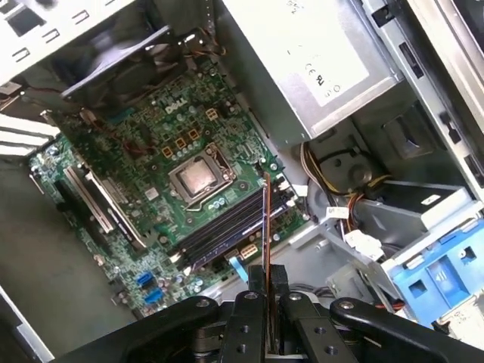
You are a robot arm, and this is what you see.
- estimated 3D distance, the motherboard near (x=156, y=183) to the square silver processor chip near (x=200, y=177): 5.3 cm
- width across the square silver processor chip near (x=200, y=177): 6.8 cm
